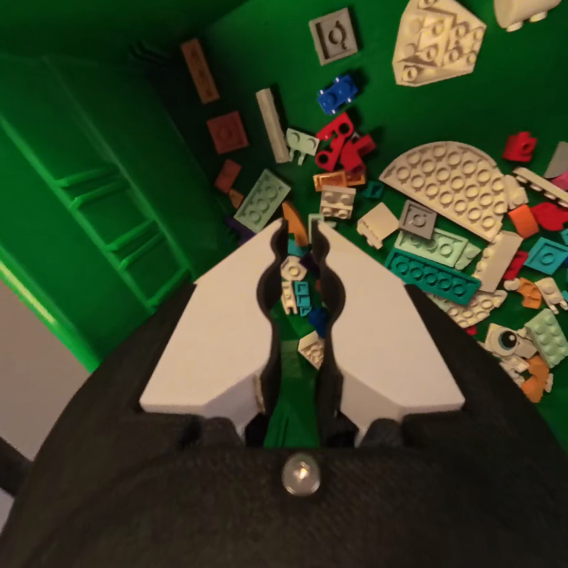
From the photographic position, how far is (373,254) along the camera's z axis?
170mm

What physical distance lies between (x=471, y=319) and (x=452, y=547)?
0.160 metres

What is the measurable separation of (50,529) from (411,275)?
0.157m

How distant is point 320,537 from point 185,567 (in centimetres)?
1.8

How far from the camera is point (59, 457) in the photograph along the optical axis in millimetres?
61

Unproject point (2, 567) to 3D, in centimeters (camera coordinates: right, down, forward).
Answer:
(-3.8, 3.8, 5.1)

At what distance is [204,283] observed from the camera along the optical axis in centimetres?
9.8

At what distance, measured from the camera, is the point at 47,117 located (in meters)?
0.101

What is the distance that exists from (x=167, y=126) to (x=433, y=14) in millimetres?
122

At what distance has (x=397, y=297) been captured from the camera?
0.090m

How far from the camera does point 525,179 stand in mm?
133

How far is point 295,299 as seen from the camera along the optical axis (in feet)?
0.635

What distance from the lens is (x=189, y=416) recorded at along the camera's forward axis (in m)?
0.066

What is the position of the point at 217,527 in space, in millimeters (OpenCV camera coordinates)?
(-9, 33, 49)

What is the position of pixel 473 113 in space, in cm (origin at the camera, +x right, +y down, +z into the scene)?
(8.4, -7.6, 12.9)

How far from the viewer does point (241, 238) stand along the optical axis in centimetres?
17.7
